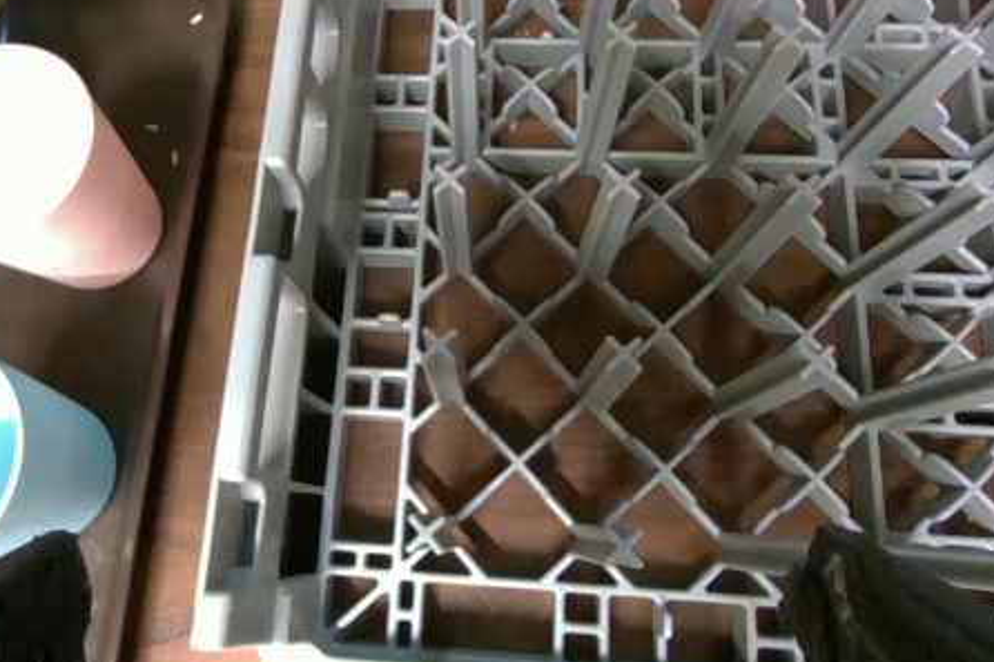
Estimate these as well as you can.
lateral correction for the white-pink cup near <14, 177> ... left 15.8 cm
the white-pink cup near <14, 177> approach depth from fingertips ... 19.7 cm
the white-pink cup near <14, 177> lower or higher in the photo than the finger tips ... higher
